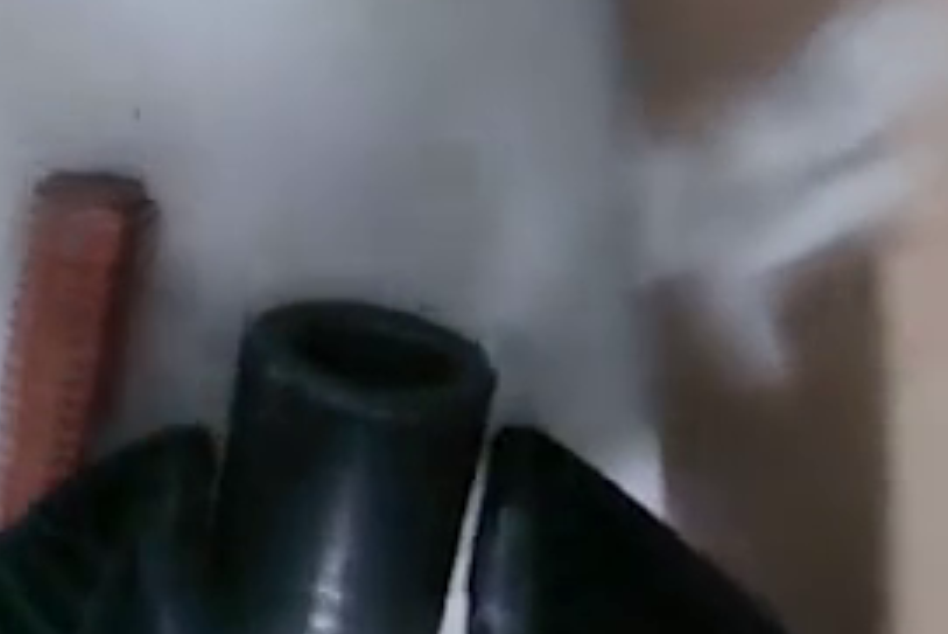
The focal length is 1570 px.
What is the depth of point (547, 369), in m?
0.122
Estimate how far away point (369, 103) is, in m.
0.112
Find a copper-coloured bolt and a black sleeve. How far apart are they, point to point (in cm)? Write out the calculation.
Copper-coloured bolt: at (71, 334), depth ≈ 11.5 cm
Black sleeve: at (341, 590), depth ≈ 11.5 cm
Difference in the image plane ≈ 2.7 cm
Depth difference = 11.5 - 11.5 = 0.0 cm
Distance = sqrt(difference in the image plane^2 + depth difference^2) = sqrt(2.7^2 + 0.0^2) = 2.7 cm
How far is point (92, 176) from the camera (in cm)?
11.4
